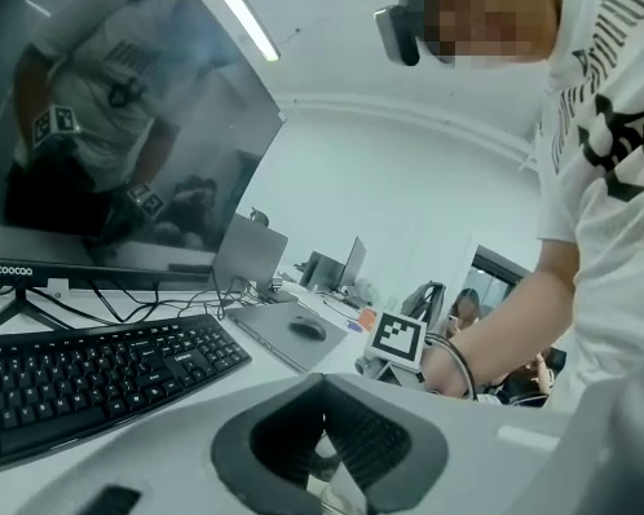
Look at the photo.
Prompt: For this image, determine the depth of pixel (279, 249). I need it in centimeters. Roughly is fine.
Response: 77 centimeters

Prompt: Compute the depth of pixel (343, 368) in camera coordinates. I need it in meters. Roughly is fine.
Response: 0.46 meters

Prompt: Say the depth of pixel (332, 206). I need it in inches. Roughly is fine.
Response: 96 inches

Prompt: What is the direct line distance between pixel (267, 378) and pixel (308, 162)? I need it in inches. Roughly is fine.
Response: 110 inches

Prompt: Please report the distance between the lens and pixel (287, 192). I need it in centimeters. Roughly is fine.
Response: 267 centimeters

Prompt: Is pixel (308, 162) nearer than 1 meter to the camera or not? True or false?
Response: False

